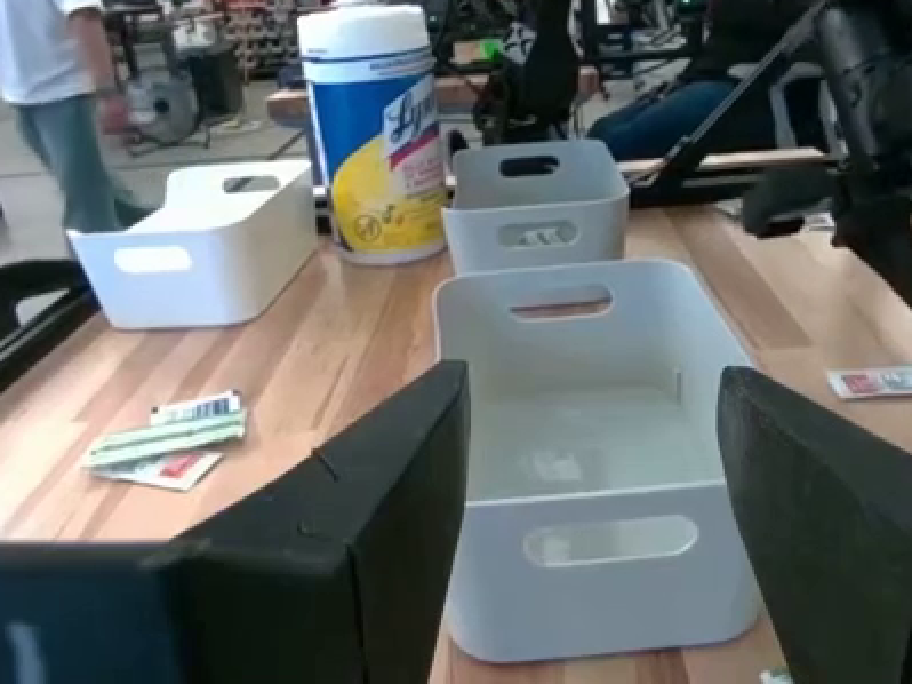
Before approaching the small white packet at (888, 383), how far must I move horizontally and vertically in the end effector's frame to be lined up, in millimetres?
196 millimetres right / 153 millimetres down.
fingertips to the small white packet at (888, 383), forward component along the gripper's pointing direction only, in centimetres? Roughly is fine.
30 centimetres.
